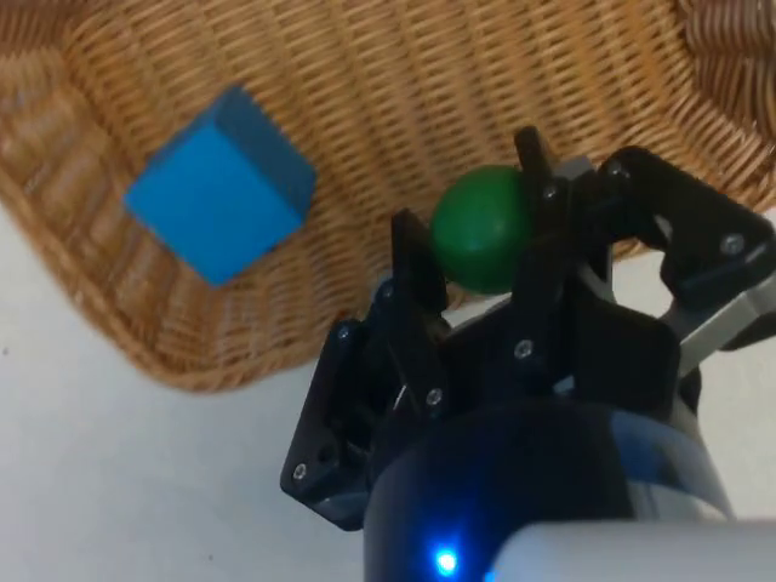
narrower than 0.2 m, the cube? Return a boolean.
True
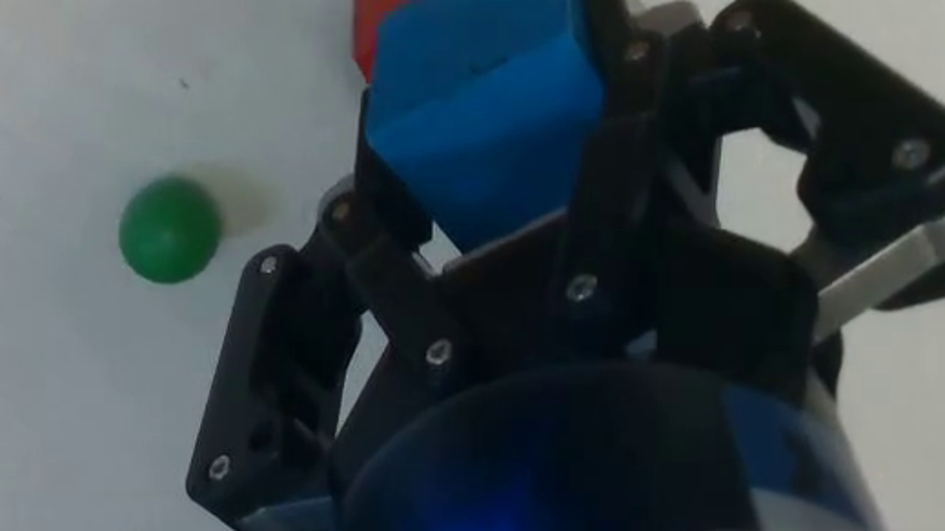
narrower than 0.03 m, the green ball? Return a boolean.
False
